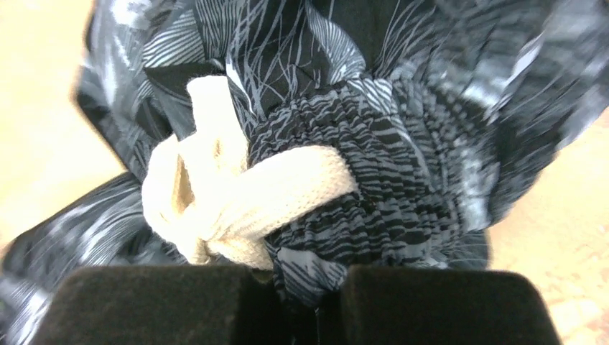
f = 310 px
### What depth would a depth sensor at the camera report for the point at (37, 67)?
0.180 meters.

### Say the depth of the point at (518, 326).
Approximately 0.030 meters.

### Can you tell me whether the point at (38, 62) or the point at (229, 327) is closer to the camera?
The point at (229, 327), it seems.

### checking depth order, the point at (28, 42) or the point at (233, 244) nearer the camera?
The point at (233, 244) is closer.

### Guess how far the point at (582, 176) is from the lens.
Estimated at 0.184 meters.

